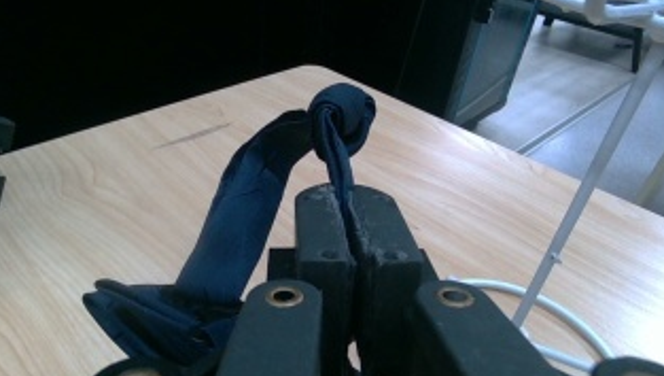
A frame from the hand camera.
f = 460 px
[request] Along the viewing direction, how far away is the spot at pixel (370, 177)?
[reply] 42.1 cm
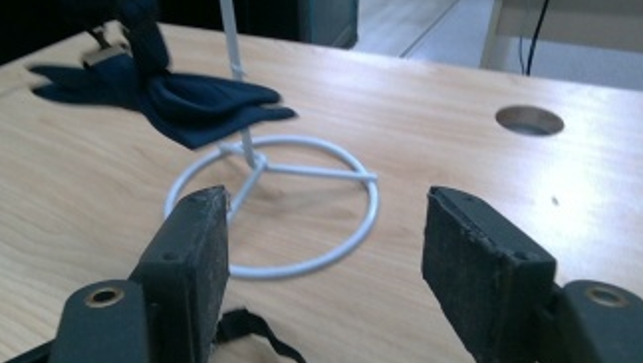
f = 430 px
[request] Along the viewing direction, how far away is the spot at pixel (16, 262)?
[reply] 23.9 cm
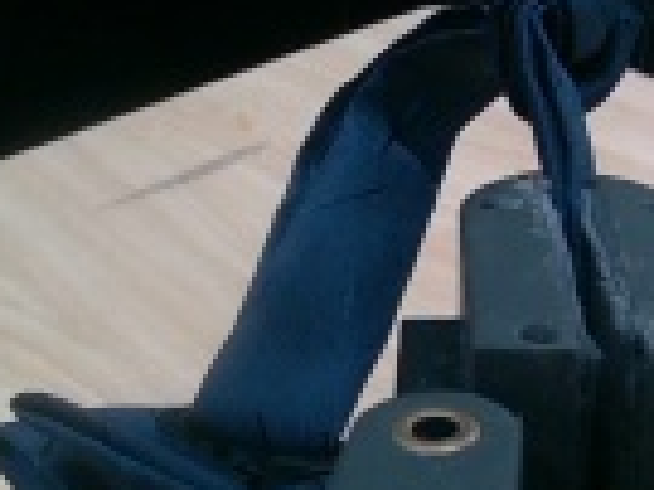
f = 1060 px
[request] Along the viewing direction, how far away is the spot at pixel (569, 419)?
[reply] 7.9 cm
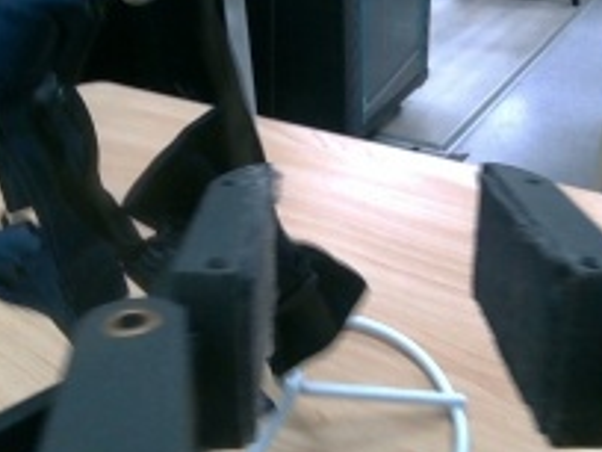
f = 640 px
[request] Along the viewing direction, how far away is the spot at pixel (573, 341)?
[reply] 7.4 cm
